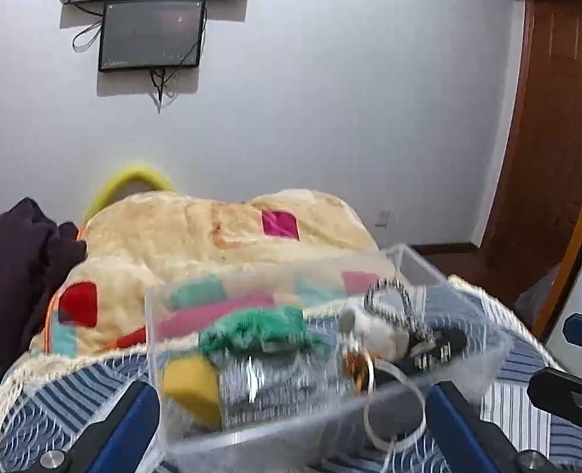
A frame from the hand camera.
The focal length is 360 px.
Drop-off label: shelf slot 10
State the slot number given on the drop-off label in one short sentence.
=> The drop-off label gives slot 10.
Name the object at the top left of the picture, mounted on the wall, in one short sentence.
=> It is a dark flat screen with cables hanging from it.
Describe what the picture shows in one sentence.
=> A clear plastic bin full of assorted small items sits on a striped bed cover in front of a patterned blanket, with a screen mounted on the pale wall behind and dark gripper parts visible at the bottom edges.
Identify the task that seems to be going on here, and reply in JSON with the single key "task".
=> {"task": "handling a clear plastic bin of assorted items on a bed"}
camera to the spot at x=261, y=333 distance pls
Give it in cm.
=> approx. 21.5 cm
